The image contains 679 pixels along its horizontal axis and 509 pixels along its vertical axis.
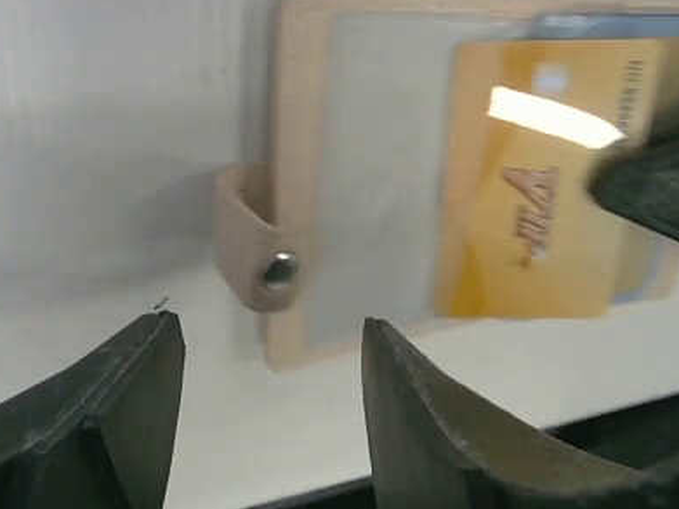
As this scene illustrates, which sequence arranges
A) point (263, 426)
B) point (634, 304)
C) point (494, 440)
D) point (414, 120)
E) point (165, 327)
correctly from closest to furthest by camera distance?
point (494, 440)
point (165, 327)
point (414, 120)
point (263, 426)
point (634, 304)

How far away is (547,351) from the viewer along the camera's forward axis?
25.6cm

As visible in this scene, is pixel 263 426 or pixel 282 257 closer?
pixel 282 257

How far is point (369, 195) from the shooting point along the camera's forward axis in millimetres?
188

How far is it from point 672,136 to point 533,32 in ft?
0.164

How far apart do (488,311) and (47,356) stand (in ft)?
0.431

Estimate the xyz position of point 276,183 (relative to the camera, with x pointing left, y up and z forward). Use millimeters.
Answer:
(16, 18, 176)

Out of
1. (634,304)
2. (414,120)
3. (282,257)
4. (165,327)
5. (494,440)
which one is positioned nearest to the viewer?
(494,440)

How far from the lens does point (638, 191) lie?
19.3 cm

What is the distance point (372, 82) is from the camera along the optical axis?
173mm

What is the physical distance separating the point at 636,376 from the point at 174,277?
0.200m

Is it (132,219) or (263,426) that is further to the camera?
(263,426)

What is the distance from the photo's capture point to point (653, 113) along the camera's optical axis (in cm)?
21.0

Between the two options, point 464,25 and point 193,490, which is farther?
point 193,490

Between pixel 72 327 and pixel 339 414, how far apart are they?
95 mm

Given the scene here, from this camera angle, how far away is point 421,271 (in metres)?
0.207

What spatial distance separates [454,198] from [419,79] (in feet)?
0.124

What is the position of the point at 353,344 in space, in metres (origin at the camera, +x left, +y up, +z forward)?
(-0.004, -0.028, 0.216)

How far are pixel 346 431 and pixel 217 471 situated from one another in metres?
0.046

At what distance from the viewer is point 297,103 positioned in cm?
16.8

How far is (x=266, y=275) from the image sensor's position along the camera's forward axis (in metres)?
0.162

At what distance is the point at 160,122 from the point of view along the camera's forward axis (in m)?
0.159

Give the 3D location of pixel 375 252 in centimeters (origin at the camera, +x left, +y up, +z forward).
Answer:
(-1.0, 0.1, 20.0)
